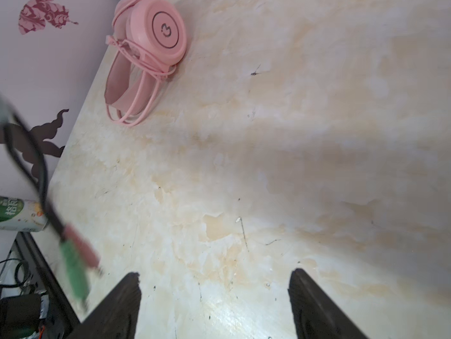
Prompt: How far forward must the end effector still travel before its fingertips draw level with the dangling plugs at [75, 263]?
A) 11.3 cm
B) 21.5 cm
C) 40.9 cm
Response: B)

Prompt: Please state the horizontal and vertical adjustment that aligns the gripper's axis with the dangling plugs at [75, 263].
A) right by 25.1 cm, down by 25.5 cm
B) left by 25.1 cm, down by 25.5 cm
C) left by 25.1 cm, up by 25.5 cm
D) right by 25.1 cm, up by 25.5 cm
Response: B)

